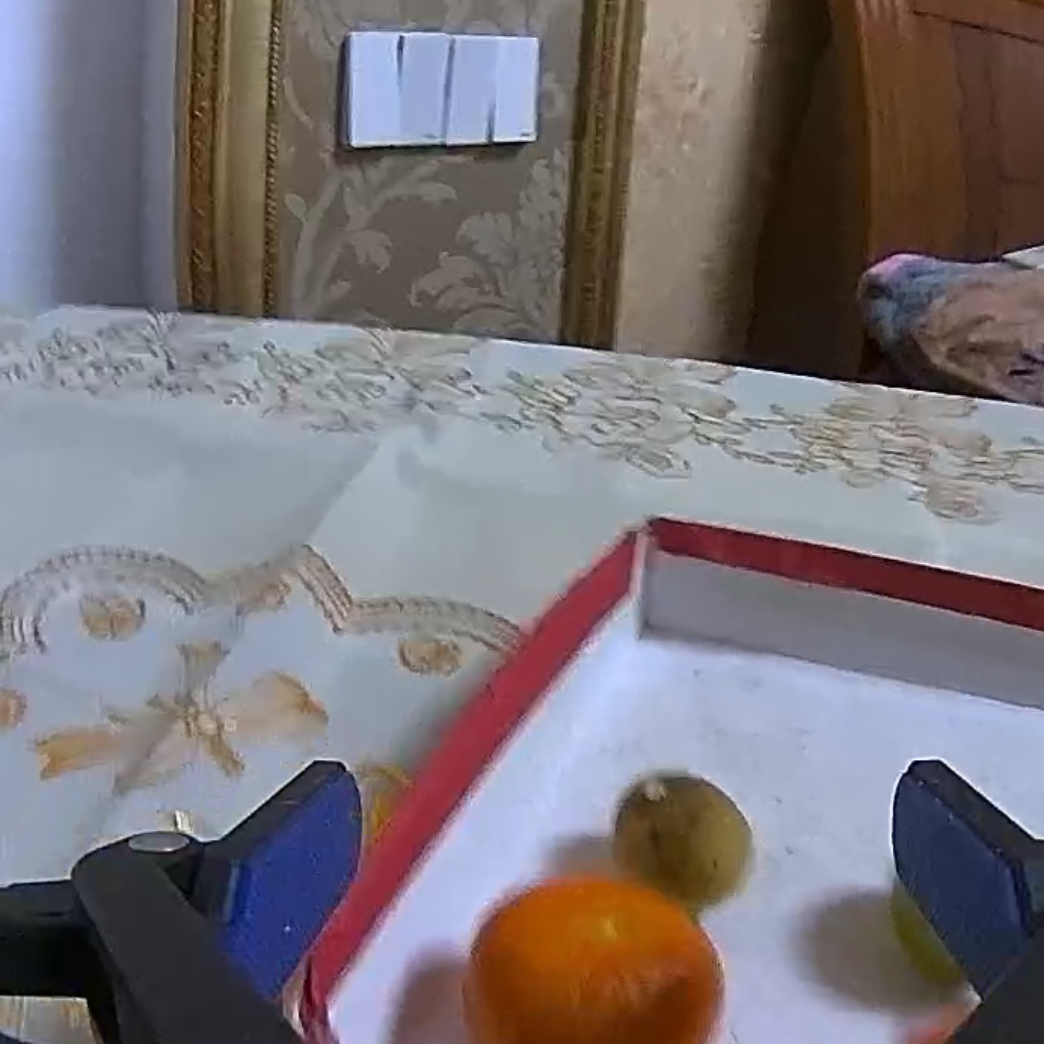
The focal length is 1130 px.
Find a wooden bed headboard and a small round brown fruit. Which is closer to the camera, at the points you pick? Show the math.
Wooden bed headboard: pixel (1004, 95), depth ≈ 123.8 cm
Small round brown fruit: pixel (685, 844), depth ≈ 21.6 cm
Compare the depths: 21.6 < 123.8
Answer: small round brown fruit
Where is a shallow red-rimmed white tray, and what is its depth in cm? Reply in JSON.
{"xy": [794, 675], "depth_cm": 31.0}
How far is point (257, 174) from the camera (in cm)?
77.1
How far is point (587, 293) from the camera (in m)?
1.025
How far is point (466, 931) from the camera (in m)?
0.211
